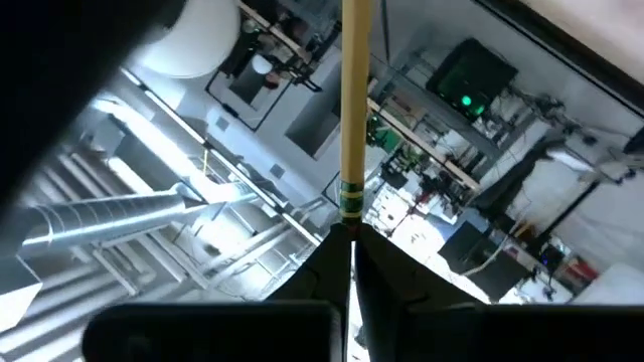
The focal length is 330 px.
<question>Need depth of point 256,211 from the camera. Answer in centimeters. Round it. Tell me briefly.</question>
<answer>The camera sees point 256,211 at a depth of 424 centimeters.</answer>
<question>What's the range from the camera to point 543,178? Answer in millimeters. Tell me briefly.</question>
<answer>The estimated depth of point 543,178 from the camera is 3152 millimeters.</answer>
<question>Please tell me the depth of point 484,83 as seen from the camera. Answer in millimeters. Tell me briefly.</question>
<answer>The range from the camera to point 484,83 is 2387 millimeters.</answer>
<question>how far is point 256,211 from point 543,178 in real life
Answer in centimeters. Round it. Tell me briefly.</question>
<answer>The actual distance between point 543,178 and point 256,211 is close to 325 centimeters.</answer>
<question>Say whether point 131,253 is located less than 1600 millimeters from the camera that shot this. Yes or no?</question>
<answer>No</answer>
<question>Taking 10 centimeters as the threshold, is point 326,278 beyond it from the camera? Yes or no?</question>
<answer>No</answer>
